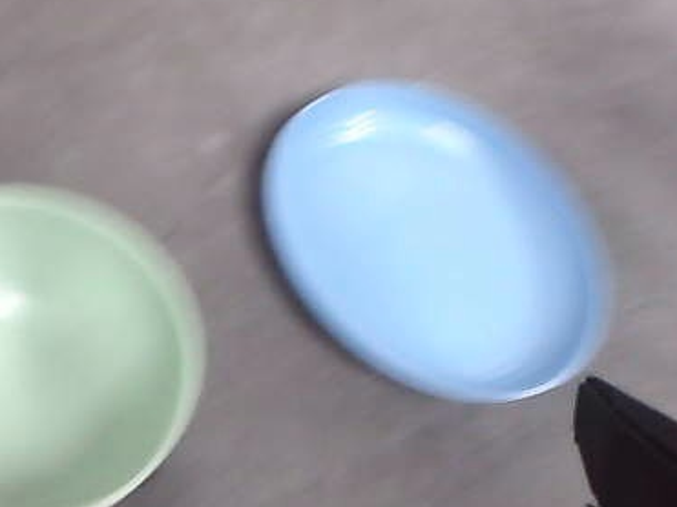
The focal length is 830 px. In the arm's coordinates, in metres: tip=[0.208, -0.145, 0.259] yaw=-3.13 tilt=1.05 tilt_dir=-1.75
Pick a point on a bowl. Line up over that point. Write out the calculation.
Bowl: at (4, 356)
Going straight down, the gripper lands: below the picture
Error right in the picture: about -0.048 m
Error up in the picture: about 0.115 m
Picture right, in the arm's axes = (cos(yaw), sin(yaw)) = (cos(-3.13), sin(-3.13)) = (-1.000, -0.012)
Picture up, in the arm's axes = (-sin(yaw), cos(yaw)) = (0.012, -1.000)
Move = error right * picture right + error up * picture up = -0.048 * (-1.000, -0.012) + 0.115 * (0.012, -1.000) = (0.049, -0.114) m
New position = tip + move = (0.208, -0.145) + (0.049, -0.114) = (0.257, -0.259) m
Length of the move = sqrt(0.049^2 + (-0.114)^2) = 0.124 m
Lined up before moving (within 0.02 m)? 0.124 >= 0.02, so no
